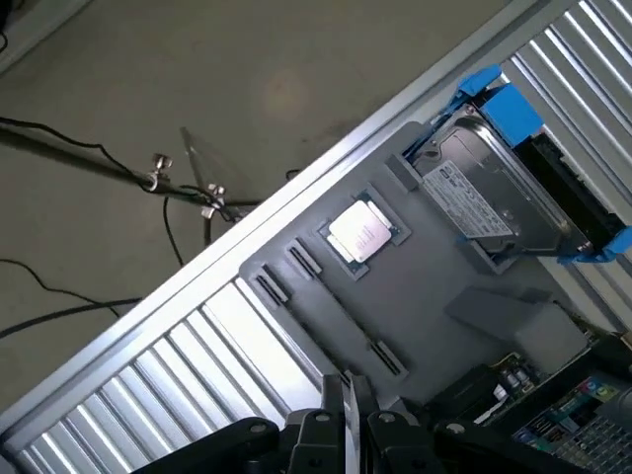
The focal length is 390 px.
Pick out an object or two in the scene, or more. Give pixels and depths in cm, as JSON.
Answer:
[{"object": "grey tray", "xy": [435, 295], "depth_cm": 33.4}, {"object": "loose CPU", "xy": [360, 234], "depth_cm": 32.4}, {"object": "blue caddy", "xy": [495, 192], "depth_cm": 22.1}]

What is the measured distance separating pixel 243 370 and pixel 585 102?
0.391 metres

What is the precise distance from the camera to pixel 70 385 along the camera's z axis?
34.7 centimetres

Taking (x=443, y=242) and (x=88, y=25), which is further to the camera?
(x=88, y=25)

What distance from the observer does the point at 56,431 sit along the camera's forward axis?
347 mm

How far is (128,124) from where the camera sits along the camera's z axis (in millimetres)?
1198

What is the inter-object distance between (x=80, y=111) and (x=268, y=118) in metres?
0.592

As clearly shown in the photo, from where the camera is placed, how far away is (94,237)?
3.905ft

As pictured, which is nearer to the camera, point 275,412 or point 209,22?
point 275,412

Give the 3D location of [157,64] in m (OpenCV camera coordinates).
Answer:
(-0.491, -0.552, 1.201)

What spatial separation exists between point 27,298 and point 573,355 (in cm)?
142.9

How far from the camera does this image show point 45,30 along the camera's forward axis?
47.41 inches

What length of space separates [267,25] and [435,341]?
46.42 inches

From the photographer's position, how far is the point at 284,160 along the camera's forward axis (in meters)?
1.181

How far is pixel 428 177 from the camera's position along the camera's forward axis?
0.291 metres

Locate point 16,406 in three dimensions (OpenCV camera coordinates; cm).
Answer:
(-26.8, 14.8, 34.5)

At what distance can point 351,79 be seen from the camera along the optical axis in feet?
3.894
